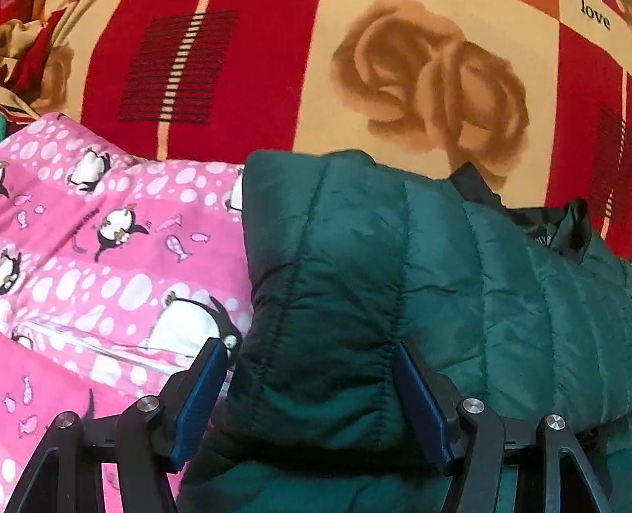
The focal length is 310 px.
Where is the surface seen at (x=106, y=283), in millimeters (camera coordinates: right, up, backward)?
(-129, -15, -157)

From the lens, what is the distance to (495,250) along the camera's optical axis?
153 mm

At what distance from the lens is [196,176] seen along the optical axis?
237 mm

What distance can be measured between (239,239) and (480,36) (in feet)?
0.982

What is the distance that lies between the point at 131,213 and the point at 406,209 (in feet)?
0.651

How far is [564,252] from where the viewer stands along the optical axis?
0.223 meters

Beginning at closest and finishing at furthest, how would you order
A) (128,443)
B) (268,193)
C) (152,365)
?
(128,443) → (152,365) → (268,193)

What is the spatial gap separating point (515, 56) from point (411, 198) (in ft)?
0.763

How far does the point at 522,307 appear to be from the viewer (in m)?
0.133

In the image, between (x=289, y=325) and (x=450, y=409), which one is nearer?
(x=450, y=409)

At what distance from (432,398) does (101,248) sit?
220mm

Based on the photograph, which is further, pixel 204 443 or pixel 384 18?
pixel 384 18

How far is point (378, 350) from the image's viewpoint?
0.113m

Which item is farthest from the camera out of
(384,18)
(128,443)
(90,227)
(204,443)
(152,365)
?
(384,18)

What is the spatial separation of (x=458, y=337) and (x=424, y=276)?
1.27 inches

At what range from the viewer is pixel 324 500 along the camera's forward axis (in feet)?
0.286

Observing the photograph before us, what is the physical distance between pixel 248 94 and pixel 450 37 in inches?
8.02

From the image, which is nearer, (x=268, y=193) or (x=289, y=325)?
(x=289, y=325)

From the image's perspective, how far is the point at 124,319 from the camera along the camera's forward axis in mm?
144

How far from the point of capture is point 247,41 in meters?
0.243

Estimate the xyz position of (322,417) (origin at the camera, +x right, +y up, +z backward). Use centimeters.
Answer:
(0.3, -5.7, -9.8)

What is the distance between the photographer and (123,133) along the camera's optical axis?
0.267 m

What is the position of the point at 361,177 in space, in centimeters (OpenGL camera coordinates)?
(2.6, 4.6, -17.2)
